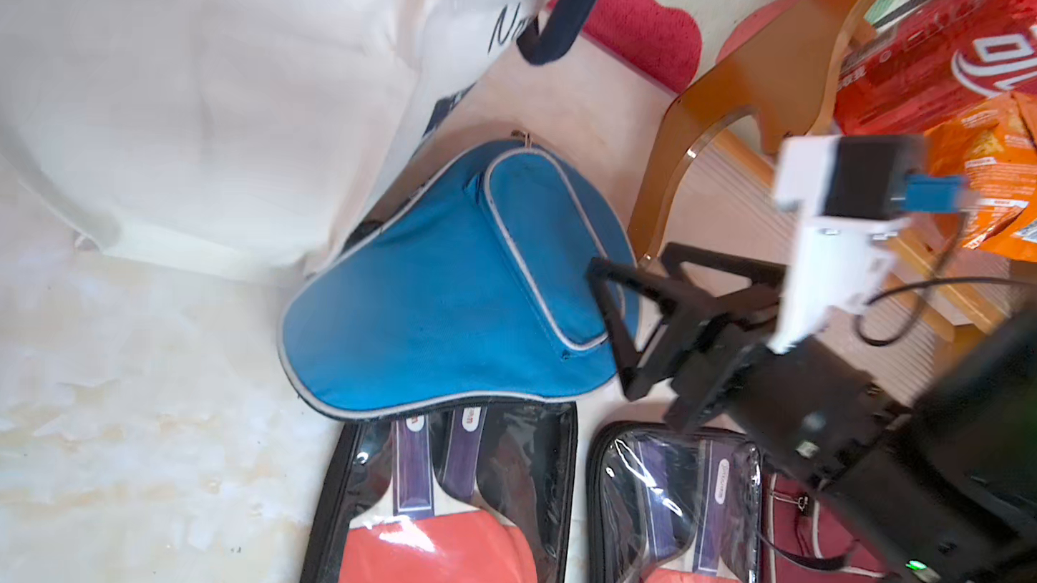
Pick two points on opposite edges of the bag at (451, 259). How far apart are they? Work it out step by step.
Real span: about 15.4 cm
Endpoints: (444, 168), (464, 400)
Apparent span = sqrt((464 - 444)^2 + (400 - 168)^2) = 233 px
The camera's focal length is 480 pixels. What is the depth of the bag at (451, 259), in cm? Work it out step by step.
Distance from the camera = focal length * real span / apparent span = 480 * 15.4 / 233 = 31.7 cm
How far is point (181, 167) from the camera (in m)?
0.199
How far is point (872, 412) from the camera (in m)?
0.208
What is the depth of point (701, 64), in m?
0.490
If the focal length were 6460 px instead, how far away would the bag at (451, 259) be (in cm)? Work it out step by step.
Distance from the camera = focal length * real span / apparent span = 6460 * 15.4 / 233 = 427.0 cm
